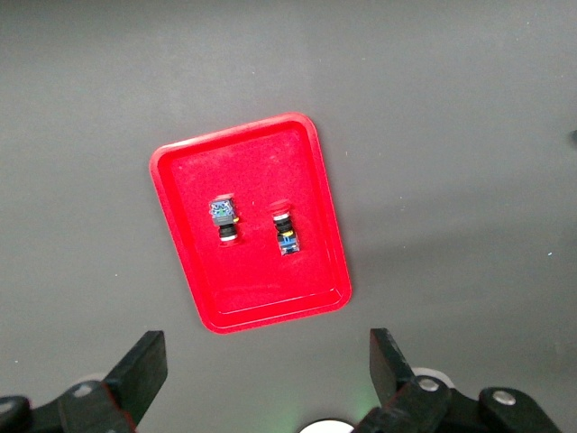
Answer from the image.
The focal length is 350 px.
### What's the camera-distance offset of the point at (100, 357) beyond the point at (246, 164)? Report lengths in centimeters. Use a full sentence.
The front-to-back separation from the point at (246, 164) back to the point at (100, 357) is 9.5 centimeters.

### What's the depth to the red tray located at (262, 162)? Report lengths in centimeters. Use a full sentence.
The red tray located at (262, 162) sits 56.4 centimeters from the camera.

### Tell me how far into the scene the point at (480, 61) sits, measured from the camera. Report lengths in centimeters. Use a full sentence.
Measured from the camera, the point at (480, 61) is 52.4 centimeters away.

### Tell me the distance from the viewpoint to the point at (479, 317). Report lengths in centimeters. Use a full sentence.
The point at (479, 317) lies at roughly 62.8 centimeters from the camera.

### For this image, determine the depth of the point at (209, 376). Report lengths in centimeters. Use a full sentence.
The point at (209, 376) has a depth from the camera of 66.7 centimeters.

### what depth is the point at (105, 334) at
Report lengths in centimeters. Use a full sentence.
The camera is separated from the point at (105, 334) by 64.8 centimeters.

### Tell me the distance from the camera to the point at (326, 292). Report lengths in centimeters. Use a full sentence.
From where the picture was taken, the point at (326, 292) is about 61.6 centimeters away.

